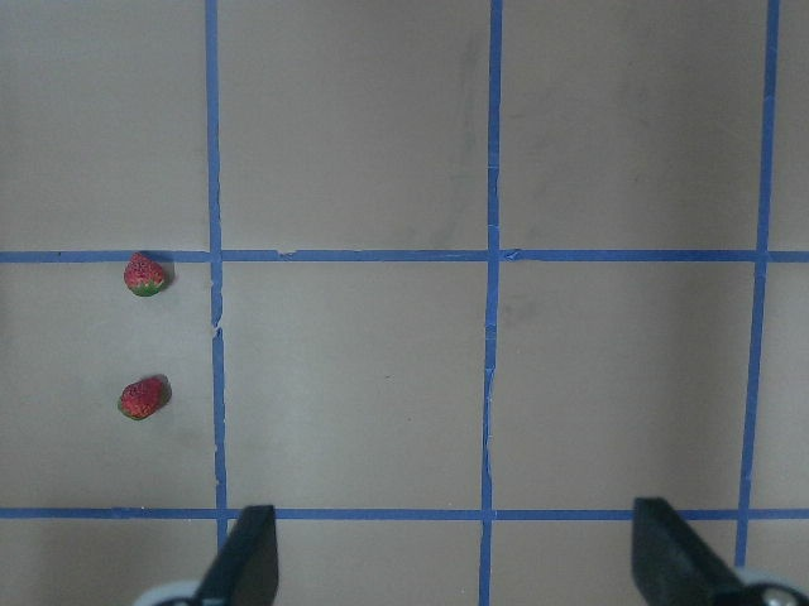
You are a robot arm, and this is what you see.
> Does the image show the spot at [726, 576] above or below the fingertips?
The spot at [726, 576] appears below the fingertips in the image.
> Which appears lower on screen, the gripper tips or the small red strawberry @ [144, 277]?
In the photo, the gripper tips appear lower than the small red strawberry @ [144, 277].
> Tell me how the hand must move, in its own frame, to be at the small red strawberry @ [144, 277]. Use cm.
In the end effector's own frame, reaching the small red strawberry @ [144, 277] takes a move of 23.6 cm to the left, 4.6 cm up and 33.9 cm forward.
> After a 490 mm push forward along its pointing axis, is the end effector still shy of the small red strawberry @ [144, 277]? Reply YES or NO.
NO
